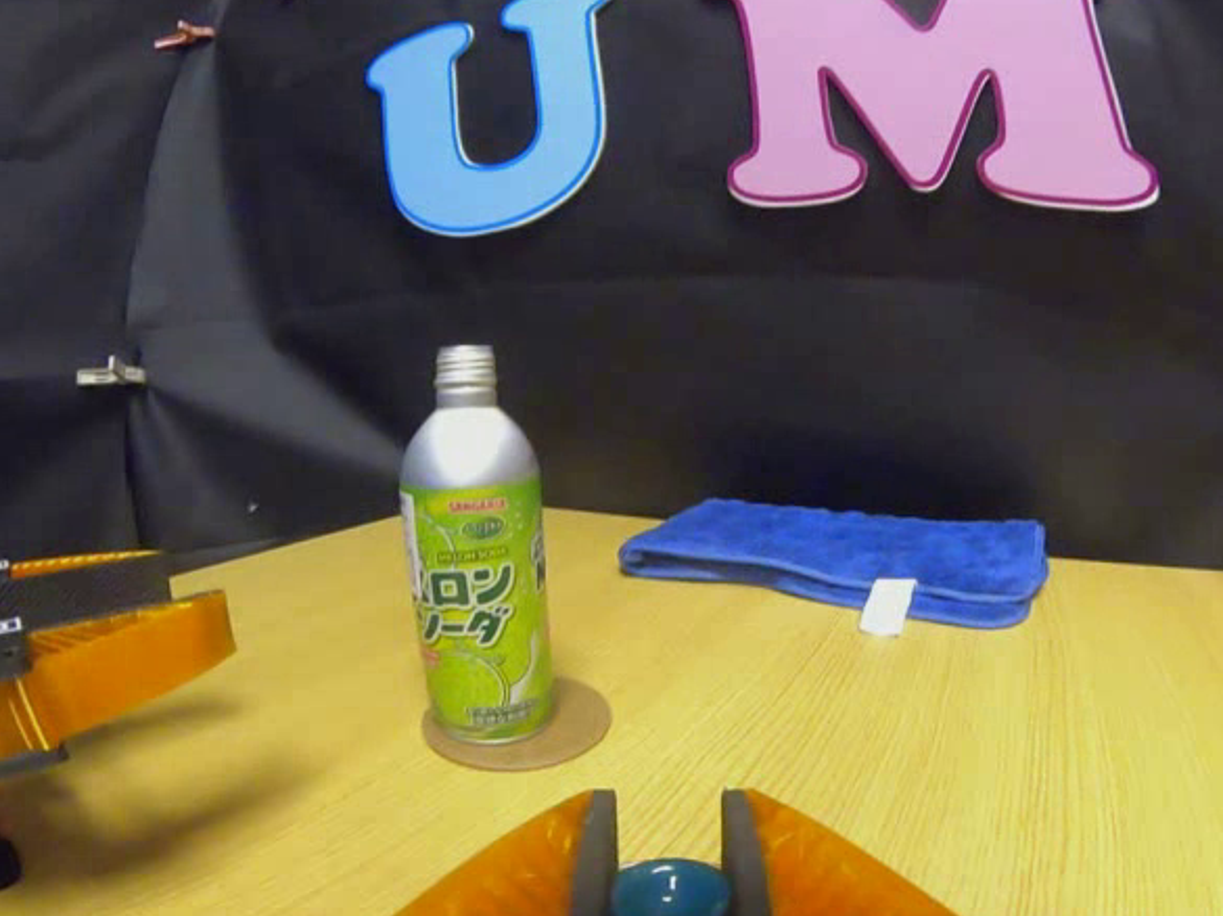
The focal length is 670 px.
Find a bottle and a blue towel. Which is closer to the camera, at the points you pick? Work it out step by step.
Bottle: pixel (469, 465), depth ≈ 29.0 cm
Blue towel: pixel (795, 548), depth ≈ 60.7 cm
Comparison: 29.0 < 60.7
Closer to the camera: bottle
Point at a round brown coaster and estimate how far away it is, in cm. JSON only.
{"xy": [582, 716], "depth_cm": 34.8}
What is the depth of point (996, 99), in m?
0.428
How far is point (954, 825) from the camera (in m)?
0.232
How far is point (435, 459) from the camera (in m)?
0.289
